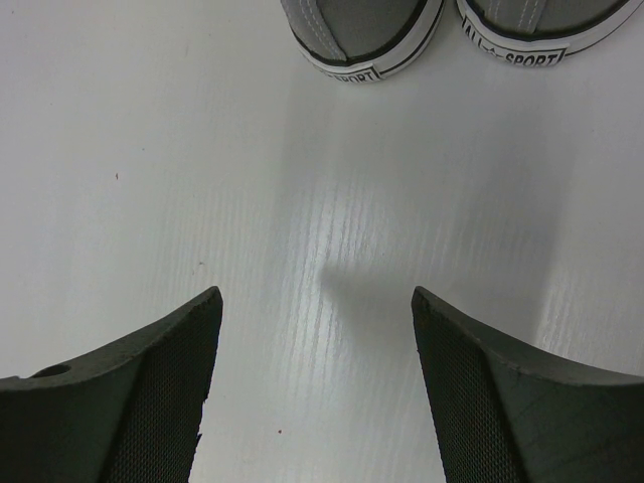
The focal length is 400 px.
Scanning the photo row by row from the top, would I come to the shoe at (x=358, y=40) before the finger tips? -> yes
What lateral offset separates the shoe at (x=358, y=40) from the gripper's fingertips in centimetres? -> right: 1.7 cm
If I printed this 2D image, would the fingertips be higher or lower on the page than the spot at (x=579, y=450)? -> higher
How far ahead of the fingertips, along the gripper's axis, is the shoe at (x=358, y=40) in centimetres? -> 6.9 cm
